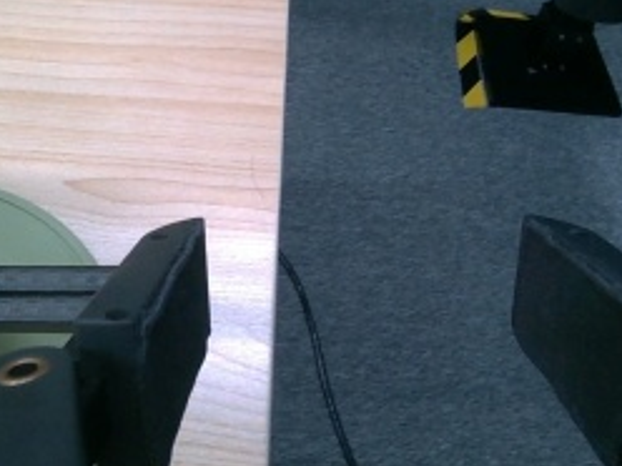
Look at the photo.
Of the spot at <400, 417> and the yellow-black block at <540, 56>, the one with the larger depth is the yellow-black block at <540, 56>.
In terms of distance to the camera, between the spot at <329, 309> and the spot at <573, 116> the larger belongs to the spot at <573, 116>.
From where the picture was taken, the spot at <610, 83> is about 1230 mm away.
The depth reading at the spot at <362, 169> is 1056 mm.
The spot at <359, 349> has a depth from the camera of 865 mm.
